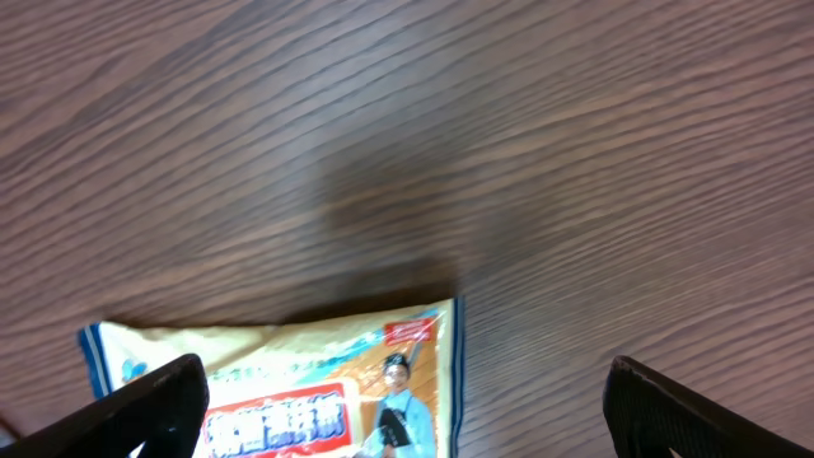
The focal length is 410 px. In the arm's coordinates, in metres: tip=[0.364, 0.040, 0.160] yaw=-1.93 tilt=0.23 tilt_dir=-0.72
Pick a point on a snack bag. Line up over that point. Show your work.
Snack bag: pixel (340, 387)
Going straight down, the gripper lands at: (382, 226)
Offset right in the picture ≈ -0.027 m
Offset up in the picture ≈ -0.090 m
Picture right, in the arm's axes = (cos(yaw), sin(yaw)) = (cos(-1.93), sin(-1.93)) = (-0.352, -0.936)
Picture up, in the arm's axes = (-sin(yaw), cos(yaw)) = (0.936, -0.352)
Move = offset right × picture right + offset up × picture up = -0.027 × (-0.352, -0.936) + (-0.090) × (0.936, -0.352) = (-0.075, 0.057) m
Goal = tip + move = (0.364, 0.040) + (-0.075, 0.057) = (0.289, 0.097) m
Length of the move = √((-0.075)² + 0.057²) = 0.094 m
Lined up before the move (within 0.02 m)? 0.094 ≥ 0.02, so no
